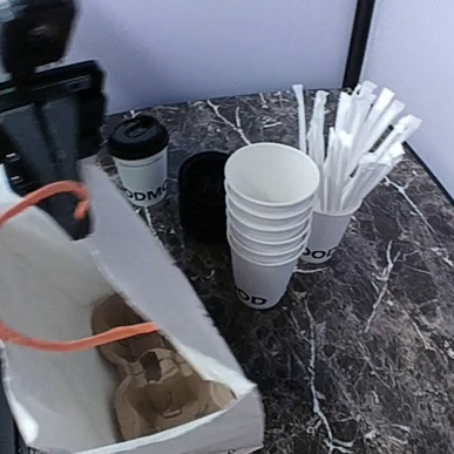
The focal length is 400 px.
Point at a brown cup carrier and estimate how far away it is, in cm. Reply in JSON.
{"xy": [161, 395], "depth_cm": 36.3}
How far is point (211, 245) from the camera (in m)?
0.56
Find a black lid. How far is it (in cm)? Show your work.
Pixel: (140, 137)
Edge pixels: (109, 147), (164, 129)
Span in pixels = √((164 - 109)² + (147 - 129)²) = 58 px
Physical span ≈ 7.9 cm
Distance = focal length · physical span / span in pixels = 400 · 7.9 / 58 = 54.5 cm
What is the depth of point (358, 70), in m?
0.84
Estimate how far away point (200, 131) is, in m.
0.72
